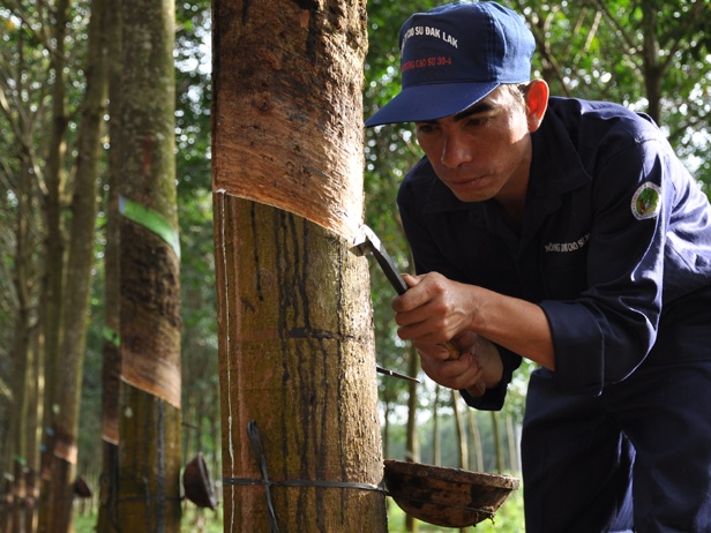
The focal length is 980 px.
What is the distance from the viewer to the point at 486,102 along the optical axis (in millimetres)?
2262

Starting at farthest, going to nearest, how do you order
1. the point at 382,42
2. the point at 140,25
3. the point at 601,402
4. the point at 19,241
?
the point at 19,241 → the point at 382,42 → the point at 140,25 → the point at 601,402

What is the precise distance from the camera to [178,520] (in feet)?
16.2

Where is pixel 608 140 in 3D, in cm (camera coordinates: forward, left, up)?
(238, -62, 31)

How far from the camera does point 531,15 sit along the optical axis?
33.1ft

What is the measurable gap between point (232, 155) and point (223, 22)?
0.33 metres

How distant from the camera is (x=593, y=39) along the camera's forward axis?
11181mm

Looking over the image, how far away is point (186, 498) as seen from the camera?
499cm

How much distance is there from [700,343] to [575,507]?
2.14 ft

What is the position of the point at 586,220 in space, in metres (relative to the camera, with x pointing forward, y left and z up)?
(2.42, -0.57, 0.11)

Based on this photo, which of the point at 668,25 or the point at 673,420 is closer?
the point at 673,420

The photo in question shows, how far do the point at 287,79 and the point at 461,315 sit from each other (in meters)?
0.64

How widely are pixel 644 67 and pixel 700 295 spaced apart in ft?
21.2

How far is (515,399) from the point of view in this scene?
2487cm

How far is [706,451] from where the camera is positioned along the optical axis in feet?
7.72

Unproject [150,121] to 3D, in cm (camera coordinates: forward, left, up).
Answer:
(526, 109, 77)

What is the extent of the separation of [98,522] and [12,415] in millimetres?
12181

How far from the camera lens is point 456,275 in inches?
114

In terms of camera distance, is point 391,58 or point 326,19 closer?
point 326,19

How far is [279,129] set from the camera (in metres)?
2.14

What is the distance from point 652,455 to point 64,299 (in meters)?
10.9

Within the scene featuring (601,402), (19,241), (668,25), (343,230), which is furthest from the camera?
(19,241)
